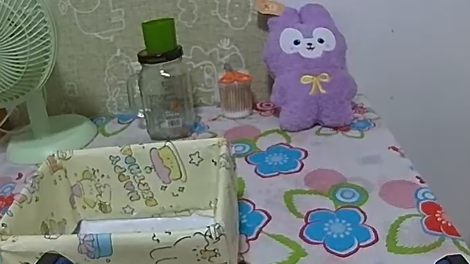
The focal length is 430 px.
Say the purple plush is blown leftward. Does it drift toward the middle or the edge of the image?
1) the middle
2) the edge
1)
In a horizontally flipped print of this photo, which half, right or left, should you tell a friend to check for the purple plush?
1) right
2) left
2)
